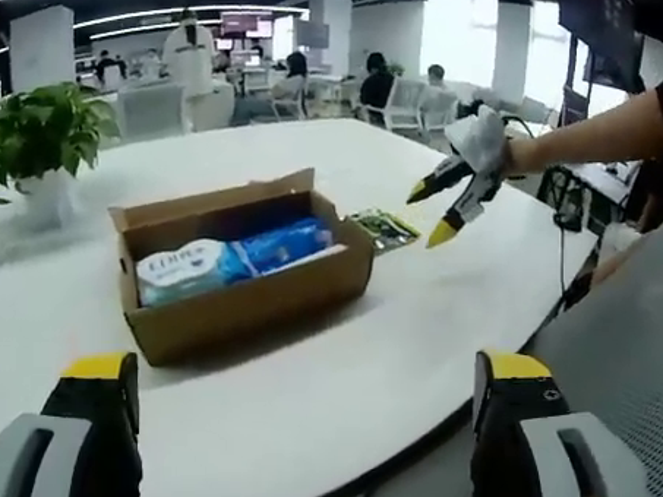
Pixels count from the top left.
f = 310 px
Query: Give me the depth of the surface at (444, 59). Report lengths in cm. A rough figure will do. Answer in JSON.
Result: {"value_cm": 481}
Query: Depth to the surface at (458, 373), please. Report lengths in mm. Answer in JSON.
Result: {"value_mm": 318}
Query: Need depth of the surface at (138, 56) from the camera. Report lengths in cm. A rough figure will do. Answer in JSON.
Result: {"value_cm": 461}
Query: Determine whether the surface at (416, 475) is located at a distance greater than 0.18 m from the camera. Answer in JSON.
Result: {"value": true}
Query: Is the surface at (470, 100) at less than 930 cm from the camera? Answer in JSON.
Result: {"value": true}
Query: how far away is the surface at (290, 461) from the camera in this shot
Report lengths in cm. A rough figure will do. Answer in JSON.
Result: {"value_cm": 23}
